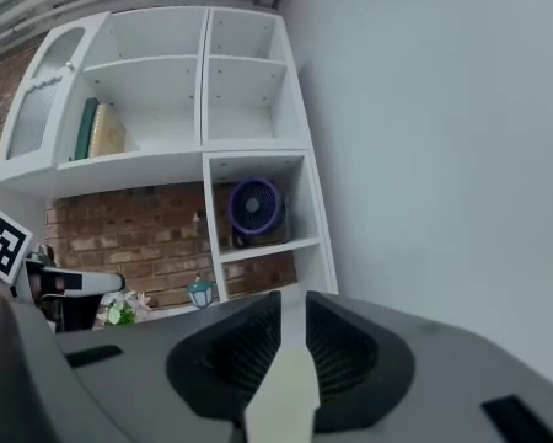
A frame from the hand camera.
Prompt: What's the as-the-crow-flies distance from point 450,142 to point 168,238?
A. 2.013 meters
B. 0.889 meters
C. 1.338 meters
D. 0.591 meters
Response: B

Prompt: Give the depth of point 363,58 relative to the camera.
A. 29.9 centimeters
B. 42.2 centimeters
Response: B

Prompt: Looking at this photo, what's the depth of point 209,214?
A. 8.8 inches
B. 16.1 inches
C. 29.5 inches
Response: B

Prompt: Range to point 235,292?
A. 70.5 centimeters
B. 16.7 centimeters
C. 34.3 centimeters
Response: A

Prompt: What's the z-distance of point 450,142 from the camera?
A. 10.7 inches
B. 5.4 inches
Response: A

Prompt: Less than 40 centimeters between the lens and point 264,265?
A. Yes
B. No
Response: B

